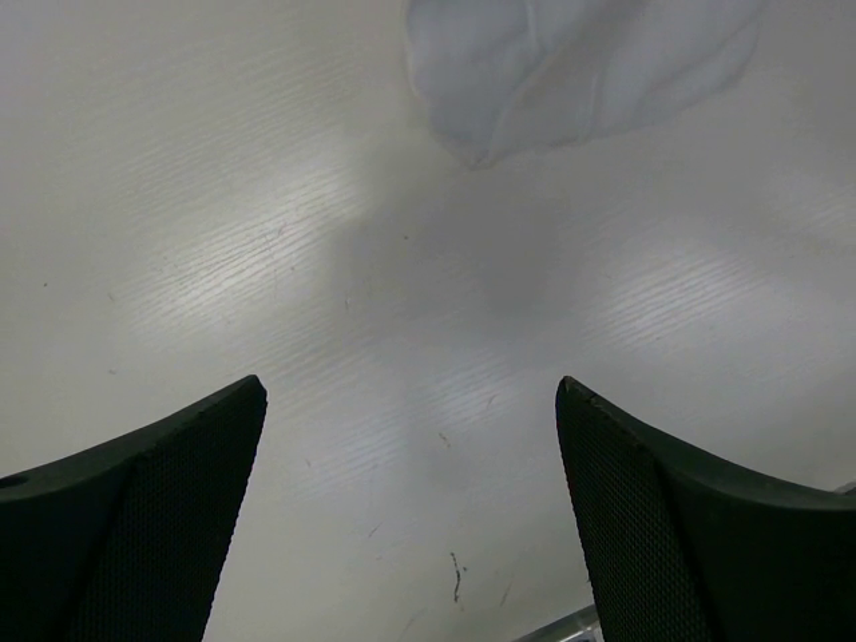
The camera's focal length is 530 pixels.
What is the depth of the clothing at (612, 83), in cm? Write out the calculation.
True size ≈ 17.8 cm
Opposite edges: (409, 83), (732, 83)
Size in pixels = 732 − 409 = 323 px
Distance from the camera = focal length × true size / size in pixels = 530 × 17.8 / 323 = 29.2 cm
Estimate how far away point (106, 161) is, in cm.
27.1
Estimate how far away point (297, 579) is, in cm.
34.1
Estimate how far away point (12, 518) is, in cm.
6.0
